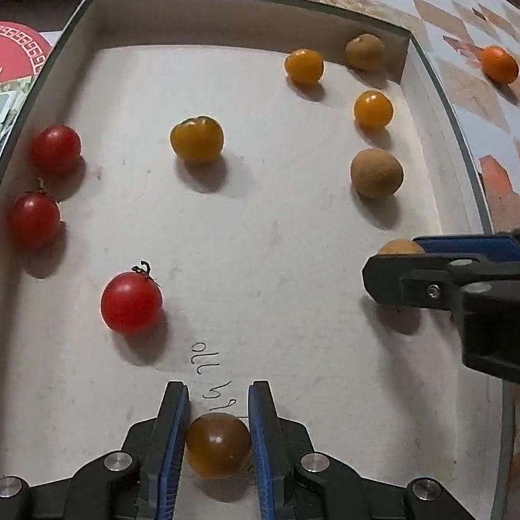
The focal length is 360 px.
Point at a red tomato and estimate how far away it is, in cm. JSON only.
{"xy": [132, 301], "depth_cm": 11.8}
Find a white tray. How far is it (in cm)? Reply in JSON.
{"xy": [257, 245], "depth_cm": 14.7}
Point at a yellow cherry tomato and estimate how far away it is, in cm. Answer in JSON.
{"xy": [194, 141], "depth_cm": 13.9}
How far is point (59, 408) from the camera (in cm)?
12.4
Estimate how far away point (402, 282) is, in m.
0.110
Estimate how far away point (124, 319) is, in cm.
11.8
